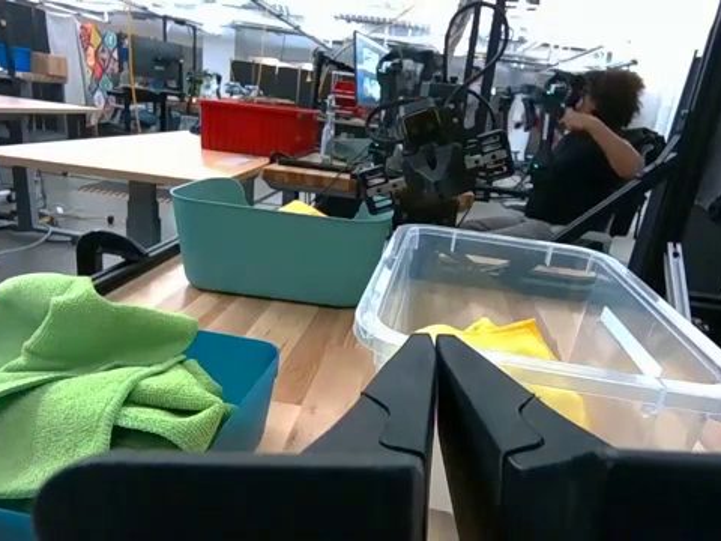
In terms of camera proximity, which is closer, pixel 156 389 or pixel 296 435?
pixel 156 389

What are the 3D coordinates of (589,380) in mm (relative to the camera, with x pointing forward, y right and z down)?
(207, 101, 49)

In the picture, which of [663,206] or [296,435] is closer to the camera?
[296,435]

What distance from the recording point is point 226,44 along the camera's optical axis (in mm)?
4978

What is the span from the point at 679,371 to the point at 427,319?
239mm

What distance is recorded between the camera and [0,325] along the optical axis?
0.363 meters

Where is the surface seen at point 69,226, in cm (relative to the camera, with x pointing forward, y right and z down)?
(354.3, -203.5, -31.1)

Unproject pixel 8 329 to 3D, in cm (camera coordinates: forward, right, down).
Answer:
(36.0, -25.0, 4.2)

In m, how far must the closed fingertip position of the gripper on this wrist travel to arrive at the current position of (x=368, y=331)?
0.121

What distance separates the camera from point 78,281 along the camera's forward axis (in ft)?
1.119

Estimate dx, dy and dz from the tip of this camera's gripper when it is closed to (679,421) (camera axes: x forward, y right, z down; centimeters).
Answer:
(10.5, 13.1, 5.0)

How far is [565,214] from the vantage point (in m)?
1.985

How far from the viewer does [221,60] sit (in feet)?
16.504

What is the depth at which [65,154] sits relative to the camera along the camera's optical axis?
1614mm

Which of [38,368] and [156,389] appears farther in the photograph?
[38,368]

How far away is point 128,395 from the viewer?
264mm

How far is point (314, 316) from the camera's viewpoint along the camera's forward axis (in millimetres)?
594

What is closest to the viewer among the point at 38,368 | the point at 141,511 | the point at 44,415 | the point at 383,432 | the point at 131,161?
the point at 141,511

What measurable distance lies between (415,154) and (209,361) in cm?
33.4

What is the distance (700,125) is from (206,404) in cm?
71.6

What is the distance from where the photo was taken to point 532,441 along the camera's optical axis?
0.197ft

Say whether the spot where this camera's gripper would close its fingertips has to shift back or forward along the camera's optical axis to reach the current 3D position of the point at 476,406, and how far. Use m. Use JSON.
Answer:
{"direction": "back", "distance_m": 0.038}

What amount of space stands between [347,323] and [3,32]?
4.802m

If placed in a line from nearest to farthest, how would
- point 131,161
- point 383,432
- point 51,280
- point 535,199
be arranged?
point 383,432 → point 51,280 → point 131,161 → point 535,199

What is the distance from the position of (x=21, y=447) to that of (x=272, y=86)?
5.099m

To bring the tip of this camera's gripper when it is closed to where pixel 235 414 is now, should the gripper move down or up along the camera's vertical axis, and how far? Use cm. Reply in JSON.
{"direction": "down", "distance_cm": 6.4}

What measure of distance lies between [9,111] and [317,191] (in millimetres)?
2040
